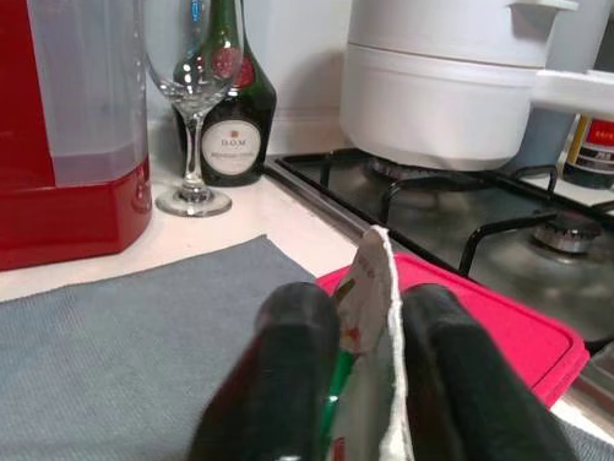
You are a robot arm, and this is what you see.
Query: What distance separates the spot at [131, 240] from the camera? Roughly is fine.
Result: Measured from the camera, the spot at [131, 240] is 36 centimetres away.
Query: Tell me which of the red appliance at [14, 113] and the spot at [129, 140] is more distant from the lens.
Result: Between the spot at [129, 140] and the red appliance at [14, 113], the one that lies farther from the camera is the spot at [129, 140].
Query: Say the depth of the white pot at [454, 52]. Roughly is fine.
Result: In this image, the depth of the white pot at [454, 52] is roughly 39 centimetres.
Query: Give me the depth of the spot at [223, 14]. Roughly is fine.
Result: From where the picture was taken, the spot at [223, 14] is about 41 centimetres away.
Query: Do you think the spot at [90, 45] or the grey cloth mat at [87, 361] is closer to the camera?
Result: In this photo, of the spot at [90, 45] and the grey cloth mat at [87, 361], the one closer to the camera is the grey cloth mat at [87, 361].
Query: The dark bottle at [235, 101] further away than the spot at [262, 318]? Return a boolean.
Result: true
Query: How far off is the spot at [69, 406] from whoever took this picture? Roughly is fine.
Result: The depth of the spot at [69, 406] is 21 centimetres.
